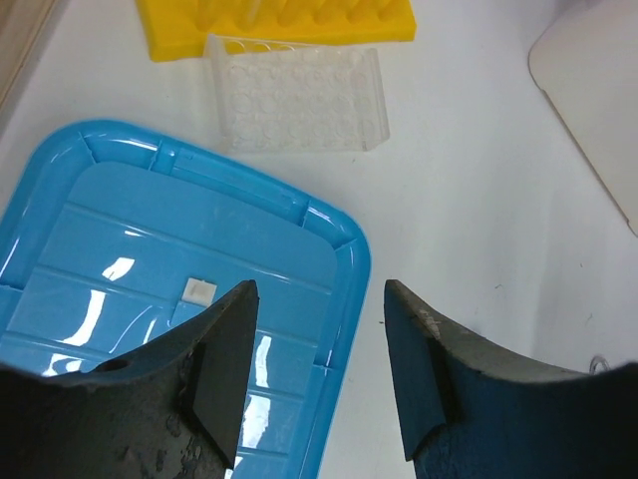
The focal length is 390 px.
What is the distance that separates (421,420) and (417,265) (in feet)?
0.86

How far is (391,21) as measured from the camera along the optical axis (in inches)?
13.71

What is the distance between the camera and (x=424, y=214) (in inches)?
14.00

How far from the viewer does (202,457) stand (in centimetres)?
8.2

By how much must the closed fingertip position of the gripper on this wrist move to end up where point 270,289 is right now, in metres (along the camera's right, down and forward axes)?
(-0.038, 0.018, 0.137)

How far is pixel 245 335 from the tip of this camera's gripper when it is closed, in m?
0.04

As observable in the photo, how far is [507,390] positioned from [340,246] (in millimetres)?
265

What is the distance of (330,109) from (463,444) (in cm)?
29.4

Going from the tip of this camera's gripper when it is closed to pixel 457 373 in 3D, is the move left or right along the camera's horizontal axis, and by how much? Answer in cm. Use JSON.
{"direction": "right", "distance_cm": 2.6}

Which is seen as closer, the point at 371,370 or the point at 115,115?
the point at 115,115

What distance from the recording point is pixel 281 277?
0.954 ft

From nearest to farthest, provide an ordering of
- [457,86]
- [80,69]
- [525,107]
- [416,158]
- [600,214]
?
[80,69] < [416,158] < [457,86] < [525,107] < [600,214]

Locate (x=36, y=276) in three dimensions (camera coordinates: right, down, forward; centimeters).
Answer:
(-17.5, 2.3, 23.4)

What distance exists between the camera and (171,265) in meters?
0.26

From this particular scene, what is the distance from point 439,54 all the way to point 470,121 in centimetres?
7.2

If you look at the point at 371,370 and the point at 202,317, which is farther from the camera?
the point at 371,370

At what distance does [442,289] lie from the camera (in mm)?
355

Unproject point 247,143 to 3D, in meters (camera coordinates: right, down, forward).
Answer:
(-0.060, -0.073, 0.299)

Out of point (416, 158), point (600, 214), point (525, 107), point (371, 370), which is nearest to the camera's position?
point (371, 370)

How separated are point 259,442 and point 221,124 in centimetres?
23.4

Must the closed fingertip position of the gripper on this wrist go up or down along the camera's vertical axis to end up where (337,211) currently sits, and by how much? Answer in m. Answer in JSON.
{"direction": "up", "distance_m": 0.041}

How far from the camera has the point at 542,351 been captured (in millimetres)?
395

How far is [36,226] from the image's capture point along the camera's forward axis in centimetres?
23.6

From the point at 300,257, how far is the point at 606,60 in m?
0.34

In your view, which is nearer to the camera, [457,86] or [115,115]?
[115,115]

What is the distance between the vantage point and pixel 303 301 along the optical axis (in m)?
0.30

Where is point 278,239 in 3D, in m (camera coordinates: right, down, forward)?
(-0.035, 0.000, 0.292)
